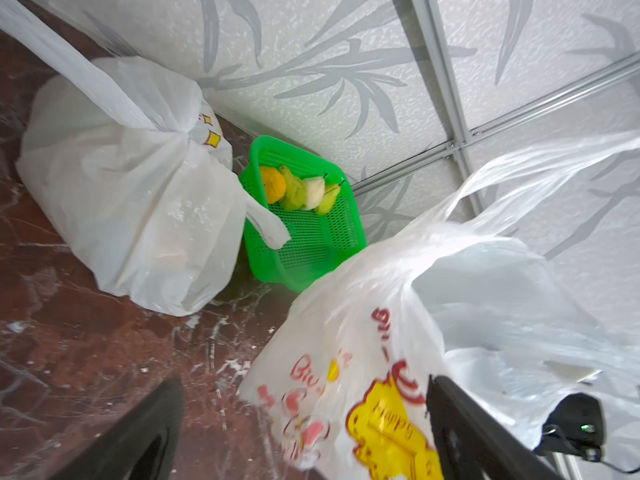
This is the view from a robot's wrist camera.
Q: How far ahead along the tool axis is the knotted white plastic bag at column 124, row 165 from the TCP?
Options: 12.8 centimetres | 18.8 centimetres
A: 18.8 centimetres
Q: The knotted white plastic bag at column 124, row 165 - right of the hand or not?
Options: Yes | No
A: No
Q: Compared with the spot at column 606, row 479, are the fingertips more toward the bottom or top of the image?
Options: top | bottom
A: top
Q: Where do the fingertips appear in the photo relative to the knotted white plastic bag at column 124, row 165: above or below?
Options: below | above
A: below
